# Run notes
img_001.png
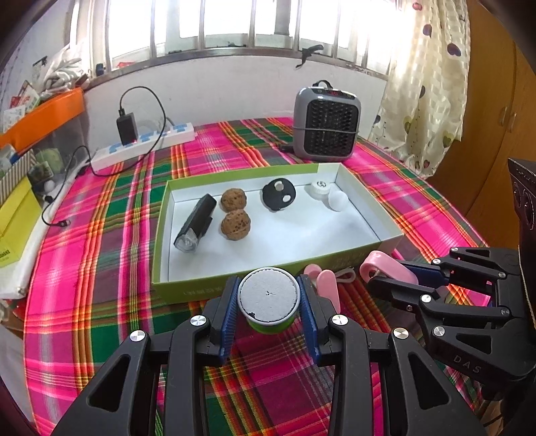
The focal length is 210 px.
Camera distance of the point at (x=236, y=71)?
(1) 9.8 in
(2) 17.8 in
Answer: (2)
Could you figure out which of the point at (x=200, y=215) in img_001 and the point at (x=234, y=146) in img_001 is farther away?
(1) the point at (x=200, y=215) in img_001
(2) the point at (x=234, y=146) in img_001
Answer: (2)
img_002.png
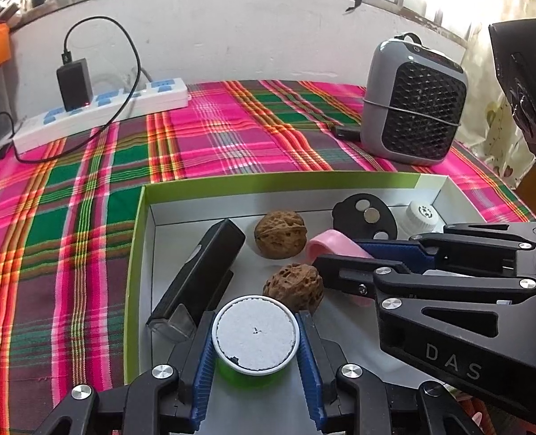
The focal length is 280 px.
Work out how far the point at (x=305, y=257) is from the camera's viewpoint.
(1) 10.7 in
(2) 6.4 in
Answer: (2)
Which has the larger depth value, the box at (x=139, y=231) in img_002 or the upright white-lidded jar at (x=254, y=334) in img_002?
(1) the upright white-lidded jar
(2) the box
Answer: (2)
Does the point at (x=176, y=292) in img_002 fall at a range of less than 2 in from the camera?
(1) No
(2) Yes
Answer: (1)
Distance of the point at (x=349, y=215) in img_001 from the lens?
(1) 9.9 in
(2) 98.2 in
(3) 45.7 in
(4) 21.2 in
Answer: (1)
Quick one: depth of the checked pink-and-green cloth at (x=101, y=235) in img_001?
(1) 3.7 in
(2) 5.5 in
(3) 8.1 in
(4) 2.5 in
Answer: (3)
